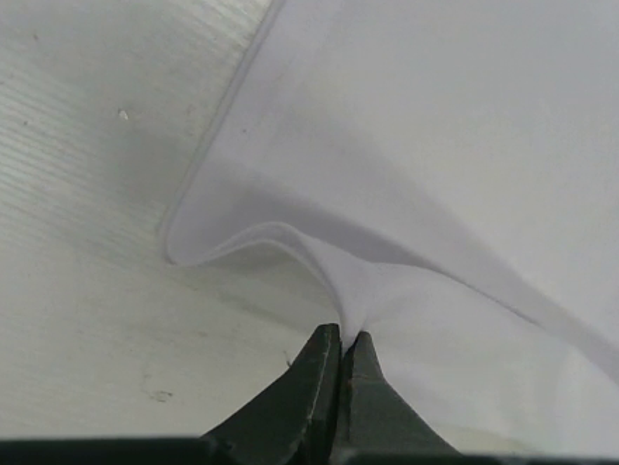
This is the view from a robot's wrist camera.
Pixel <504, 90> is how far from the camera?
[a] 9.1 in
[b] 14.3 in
[a] 9.1 in
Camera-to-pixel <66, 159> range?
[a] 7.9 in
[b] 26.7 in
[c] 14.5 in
[a] 7.9 in
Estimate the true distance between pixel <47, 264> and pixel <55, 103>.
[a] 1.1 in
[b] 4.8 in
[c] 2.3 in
[c] 2.3 in
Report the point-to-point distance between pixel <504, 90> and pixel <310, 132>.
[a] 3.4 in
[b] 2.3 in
[a] 3.4 in
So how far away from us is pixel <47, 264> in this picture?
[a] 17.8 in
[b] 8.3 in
[b] 8.3 in
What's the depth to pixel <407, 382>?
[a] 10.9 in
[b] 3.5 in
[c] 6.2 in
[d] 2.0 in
[a] 10.9 in
